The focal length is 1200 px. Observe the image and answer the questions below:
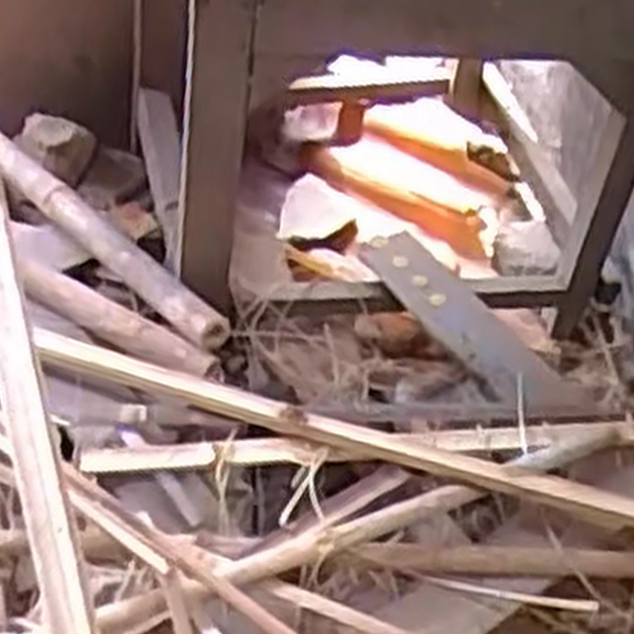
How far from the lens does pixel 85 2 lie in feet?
4.49

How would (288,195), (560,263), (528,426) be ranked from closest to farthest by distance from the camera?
(528,426)
(560,263)
(288,195)

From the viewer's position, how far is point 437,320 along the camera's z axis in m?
1.21

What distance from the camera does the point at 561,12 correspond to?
0.98m

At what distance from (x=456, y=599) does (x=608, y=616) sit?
0.431ft

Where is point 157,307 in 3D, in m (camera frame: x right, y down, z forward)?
(-0.150, -0.009, 1.152)

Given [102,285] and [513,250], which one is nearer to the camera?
[102,285]

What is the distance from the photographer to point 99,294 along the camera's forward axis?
3.907ft

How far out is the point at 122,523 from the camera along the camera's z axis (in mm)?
962

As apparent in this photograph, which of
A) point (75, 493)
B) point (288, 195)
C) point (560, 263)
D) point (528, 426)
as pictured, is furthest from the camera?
point (288, 195)

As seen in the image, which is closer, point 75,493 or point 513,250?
point 75,493

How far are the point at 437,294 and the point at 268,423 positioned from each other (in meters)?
0.24

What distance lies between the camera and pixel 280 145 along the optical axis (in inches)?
59.65

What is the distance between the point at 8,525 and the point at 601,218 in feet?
2.02

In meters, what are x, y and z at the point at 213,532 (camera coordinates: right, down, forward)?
(-0.084, 0.176, 1.003)

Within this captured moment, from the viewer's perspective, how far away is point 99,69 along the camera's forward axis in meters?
1.40

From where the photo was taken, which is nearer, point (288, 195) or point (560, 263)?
point (560, 263)

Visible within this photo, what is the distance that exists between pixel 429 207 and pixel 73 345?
0.48 metres

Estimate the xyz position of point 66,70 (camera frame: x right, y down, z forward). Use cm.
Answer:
(-29.3, -28.9, 142.8)

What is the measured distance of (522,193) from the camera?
4.580 feet

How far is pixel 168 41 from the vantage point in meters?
1.35

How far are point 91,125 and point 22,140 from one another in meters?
0.10

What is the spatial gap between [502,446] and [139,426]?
0.32 m
